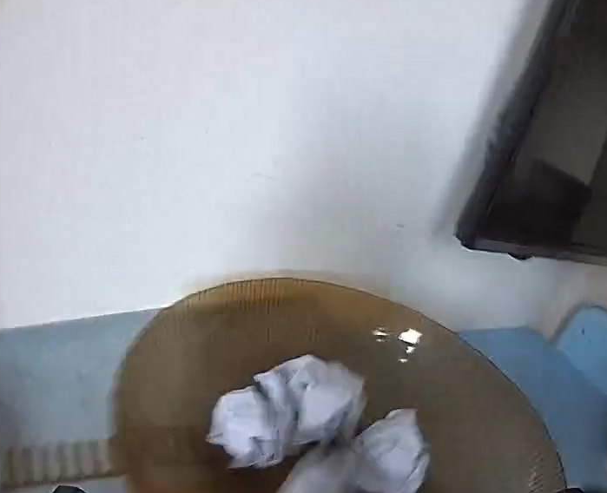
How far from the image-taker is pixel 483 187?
0.30 m

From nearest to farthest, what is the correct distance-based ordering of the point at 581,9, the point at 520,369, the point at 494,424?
the point at 581,9 < the point at 494,424 < the point at 520,369

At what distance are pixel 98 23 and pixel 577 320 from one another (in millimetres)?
563

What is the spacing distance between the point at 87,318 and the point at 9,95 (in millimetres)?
167

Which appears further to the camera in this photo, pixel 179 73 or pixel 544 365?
pixel 544 365

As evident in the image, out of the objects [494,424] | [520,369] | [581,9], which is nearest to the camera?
[581,9]

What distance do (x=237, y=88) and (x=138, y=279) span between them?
14.6 centimetres

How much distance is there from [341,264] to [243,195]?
0.11 meters

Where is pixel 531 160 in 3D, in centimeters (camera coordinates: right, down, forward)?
(13.6, -5.6, 29.9)

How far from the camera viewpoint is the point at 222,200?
1.161 ft

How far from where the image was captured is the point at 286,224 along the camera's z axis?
386mm

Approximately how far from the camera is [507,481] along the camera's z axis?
292mm

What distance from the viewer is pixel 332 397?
305 millimetres

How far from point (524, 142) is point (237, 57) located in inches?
6.86

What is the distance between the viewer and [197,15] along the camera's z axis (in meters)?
0.28

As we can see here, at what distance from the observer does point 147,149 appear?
1.026 feet

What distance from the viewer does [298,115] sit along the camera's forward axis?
0.34 meters

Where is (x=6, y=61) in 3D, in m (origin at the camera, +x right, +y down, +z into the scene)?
(-0.159, -0.107, 0.246)

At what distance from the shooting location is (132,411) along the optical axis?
0.825ft

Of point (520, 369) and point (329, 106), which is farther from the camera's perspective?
point (520, 369)

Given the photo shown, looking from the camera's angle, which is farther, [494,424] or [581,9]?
[494,424]

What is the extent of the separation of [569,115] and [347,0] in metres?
0.15

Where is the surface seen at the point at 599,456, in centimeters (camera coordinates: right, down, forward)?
(28.2, 18.9, 41.8)
